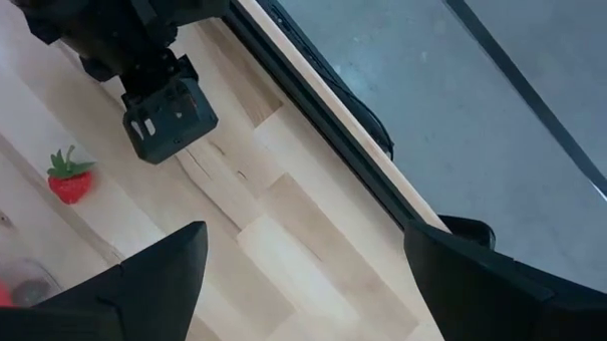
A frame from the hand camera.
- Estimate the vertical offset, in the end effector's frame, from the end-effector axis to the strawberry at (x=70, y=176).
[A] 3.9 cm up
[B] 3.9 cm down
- B
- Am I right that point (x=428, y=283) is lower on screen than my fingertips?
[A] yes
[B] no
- A
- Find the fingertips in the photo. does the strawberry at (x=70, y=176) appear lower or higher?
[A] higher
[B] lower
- A
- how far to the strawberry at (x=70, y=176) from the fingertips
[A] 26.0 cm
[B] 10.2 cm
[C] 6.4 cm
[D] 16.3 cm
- A
